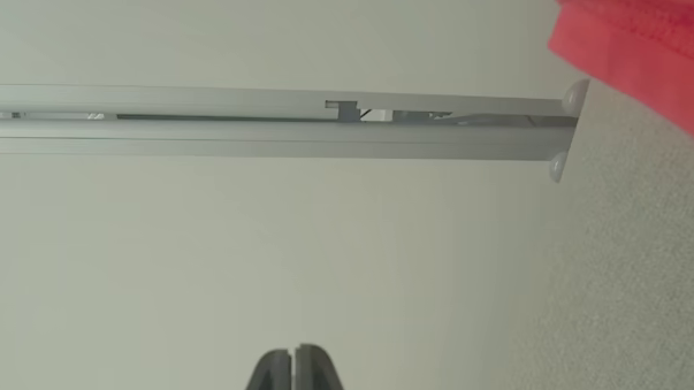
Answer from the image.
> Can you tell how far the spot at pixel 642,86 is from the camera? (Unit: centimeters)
I'd estimate 13 centimeters.
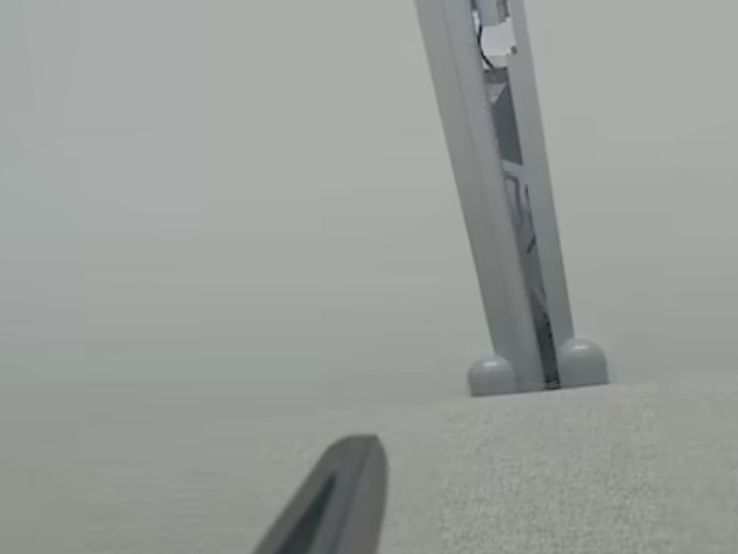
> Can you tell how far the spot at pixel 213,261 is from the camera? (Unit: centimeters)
I'd estimate 77 centimeters.
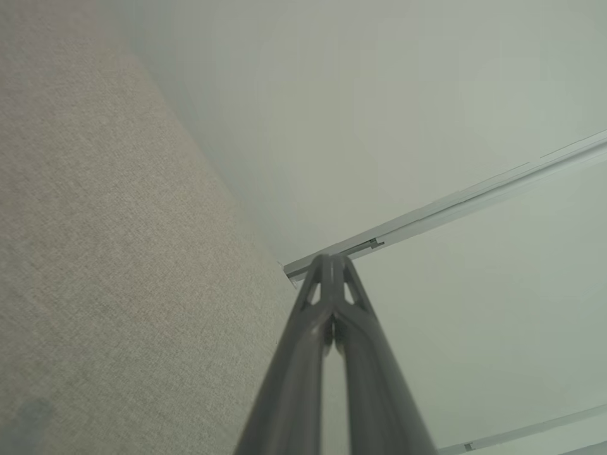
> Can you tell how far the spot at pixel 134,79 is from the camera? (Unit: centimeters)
I'd estimate 34 centimeters.
